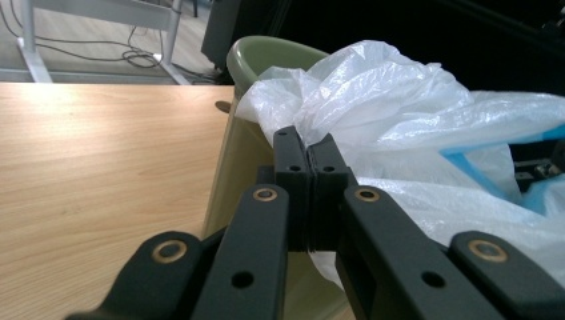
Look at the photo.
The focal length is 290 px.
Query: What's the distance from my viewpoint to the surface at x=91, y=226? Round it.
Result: I'd estimate 26 centimetres.
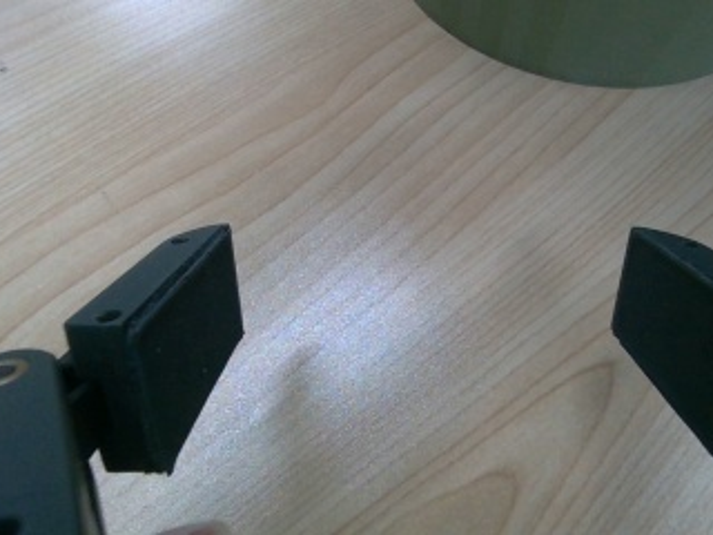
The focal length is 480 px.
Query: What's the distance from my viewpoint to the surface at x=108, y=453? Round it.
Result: I'd estimate 7 centimetres.
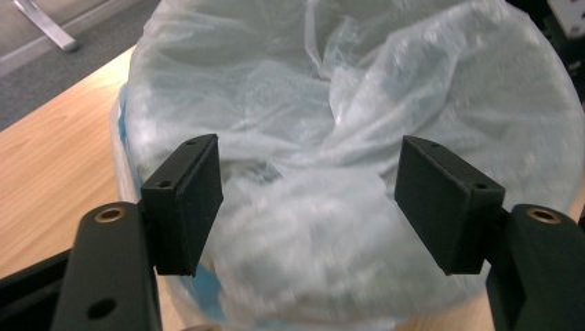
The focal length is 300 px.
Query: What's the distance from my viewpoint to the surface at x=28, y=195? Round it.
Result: I'd estimate 33 centimetres.
